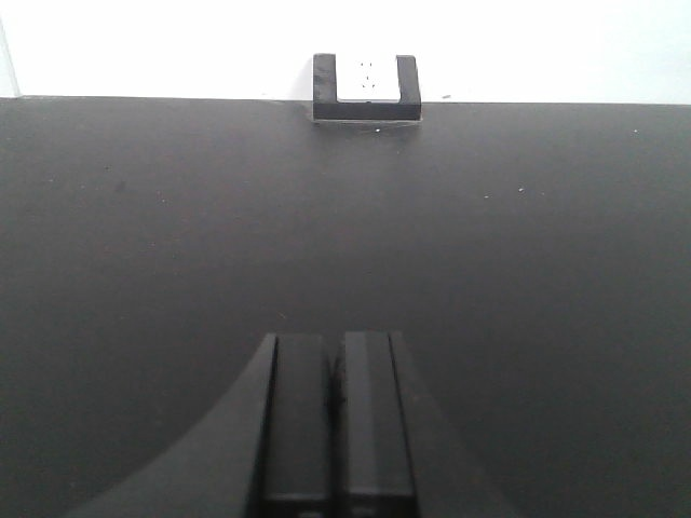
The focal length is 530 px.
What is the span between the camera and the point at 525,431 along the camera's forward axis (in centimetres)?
29.0

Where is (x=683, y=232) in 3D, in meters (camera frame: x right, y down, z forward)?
(0.319, -0.002, 0.485)

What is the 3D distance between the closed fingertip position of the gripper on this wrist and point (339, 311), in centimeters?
25.5

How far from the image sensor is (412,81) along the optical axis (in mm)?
740

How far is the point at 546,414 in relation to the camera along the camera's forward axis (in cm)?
30.0

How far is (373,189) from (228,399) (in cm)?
46.7

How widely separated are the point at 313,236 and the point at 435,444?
38.0cm

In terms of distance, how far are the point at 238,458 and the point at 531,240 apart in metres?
0.434

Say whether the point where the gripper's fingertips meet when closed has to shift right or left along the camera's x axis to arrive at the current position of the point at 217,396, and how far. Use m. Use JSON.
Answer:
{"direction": "left", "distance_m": 0.065}

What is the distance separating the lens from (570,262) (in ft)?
1.432

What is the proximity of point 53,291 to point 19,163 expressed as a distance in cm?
24.8

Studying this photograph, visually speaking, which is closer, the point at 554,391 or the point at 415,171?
the point at 554,391

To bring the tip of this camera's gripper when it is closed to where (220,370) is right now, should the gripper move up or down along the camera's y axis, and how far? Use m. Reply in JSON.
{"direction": "down", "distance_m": 0.052}

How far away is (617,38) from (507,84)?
0.525 ft

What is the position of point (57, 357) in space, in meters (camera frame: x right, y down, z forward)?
(-0.175, 0.078, 0.343)

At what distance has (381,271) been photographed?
1.372 feet

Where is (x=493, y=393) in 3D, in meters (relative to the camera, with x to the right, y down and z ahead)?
(0.095, 0.093, 0.313)

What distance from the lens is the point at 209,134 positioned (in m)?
0.661

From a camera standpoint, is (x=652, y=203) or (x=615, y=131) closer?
(x=652, y=203)

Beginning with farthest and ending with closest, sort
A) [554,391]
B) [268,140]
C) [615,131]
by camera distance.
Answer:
[615,131], [268,140], [554,391]

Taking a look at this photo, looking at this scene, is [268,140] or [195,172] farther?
[268,140]

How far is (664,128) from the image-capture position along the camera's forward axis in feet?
2.389

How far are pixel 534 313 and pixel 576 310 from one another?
0.031 metres

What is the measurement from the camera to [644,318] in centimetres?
37.7

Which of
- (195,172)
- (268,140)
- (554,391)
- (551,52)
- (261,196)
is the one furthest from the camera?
(551,52)

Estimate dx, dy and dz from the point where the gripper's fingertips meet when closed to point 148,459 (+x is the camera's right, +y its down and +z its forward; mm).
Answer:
(-92, 83, 149)

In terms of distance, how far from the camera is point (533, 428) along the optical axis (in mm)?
292
